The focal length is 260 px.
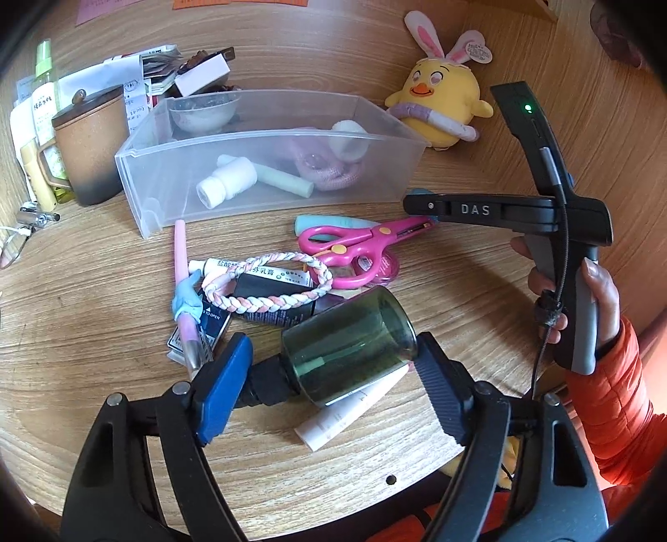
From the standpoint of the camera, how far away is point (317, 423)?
0.340ft

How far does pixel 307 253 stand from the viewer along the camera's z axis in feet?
0.544

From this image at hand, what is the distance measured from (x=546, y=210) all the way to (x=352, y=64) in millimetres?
420

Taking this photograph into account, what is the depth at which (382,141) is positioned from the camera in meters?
0.187

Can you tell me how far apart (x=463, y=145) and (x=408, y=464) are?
52.1 centimetres

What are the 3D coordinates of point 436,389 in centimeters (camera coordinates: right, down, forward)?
(3.8, 4.4, 8.1)

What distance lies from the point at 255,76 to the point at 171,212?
30.0 cm

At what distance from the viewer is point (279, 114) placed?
0.271 m

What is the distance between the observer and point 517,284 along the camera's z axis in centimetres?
21.3

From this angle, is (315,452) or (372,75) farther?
(372,75)

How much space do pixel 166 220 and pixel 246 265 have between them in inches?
3.78

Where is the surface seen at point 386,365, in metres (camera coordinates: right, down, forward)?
(0.022, 0.039, 0.099)

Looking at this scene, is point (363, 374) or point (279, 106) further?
point (279, 106)

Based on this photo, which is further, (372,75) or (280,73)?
(372,75)

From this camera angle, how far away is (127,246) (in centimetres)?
15.9

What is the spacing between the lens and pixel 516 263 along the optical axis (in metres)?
0.235

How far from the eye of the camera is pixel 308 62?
0.321m

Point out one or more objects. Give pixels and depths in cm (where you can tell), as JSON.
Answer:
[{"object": "yellow chick plush", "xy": [441, 104], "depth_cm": 31.3}, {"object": "clear plastic bin", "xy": [267, 183]}, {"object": "lidded ceramic mug", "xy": [89, 141]}]
